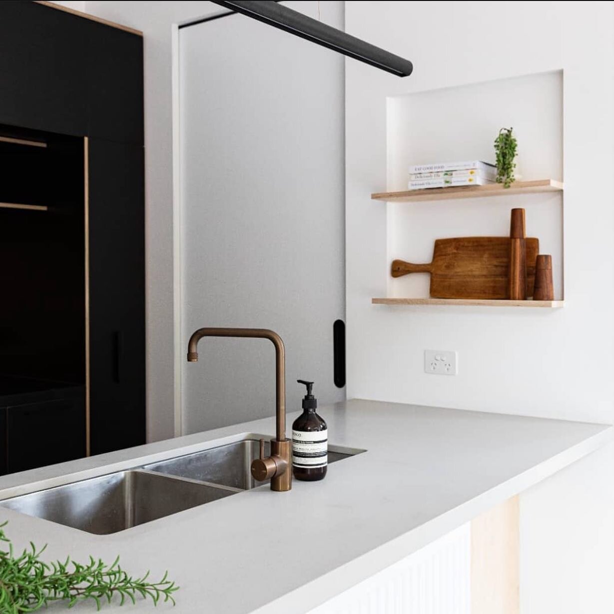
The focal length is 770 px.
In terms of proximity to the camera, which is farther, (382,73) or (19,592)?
(382,73)

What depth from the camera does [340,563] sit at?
121 cm

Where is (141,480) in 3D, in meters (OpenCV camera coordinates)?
(-0.40, 0.42, 1.85)

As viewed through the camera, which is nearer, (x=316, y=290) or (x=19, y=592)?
(x=19, y=592)

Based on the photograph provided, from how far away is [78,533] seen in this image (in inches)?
53.9

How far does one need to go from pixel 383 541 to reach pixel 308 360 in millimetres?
1748

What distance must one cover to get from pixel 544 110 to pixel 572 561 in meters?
1.42

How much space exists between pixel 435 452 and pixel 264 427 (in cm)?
56

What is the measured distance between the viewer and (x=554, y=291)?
243 cm

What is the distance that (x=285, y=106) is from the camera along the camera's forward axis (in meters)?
3.10

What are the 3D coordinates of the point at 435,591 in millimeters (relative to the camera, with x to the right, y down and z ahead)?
(310, 687, 1849)

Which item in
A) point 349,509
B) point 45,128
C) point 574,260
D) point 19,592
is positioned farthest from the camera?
point 45,128

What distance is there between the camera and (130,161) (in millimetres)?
3418

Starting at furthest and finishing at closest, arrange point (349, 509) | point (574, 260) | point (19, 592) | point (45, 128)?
point (45, 128) → point (574, 260) → point (349, 509) → point (19, 592)

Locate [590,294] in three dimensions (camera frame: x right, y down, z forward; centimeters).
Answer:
(86, -4, 234)

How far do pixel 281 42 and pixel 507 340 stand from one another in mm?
1524

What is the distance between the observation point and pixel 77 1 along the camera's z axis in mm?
3781

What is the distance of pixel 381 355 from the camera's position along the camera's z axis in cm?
278

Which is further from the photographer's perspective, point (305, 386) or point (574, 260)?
point (305, 386)

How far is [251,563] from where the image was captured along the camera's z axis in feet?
3.98

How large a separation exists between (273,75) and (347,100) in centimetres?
45

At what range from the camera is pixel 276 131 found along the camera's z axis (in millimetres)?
3129

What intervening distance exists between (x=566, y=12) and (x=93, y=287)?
2097 mm
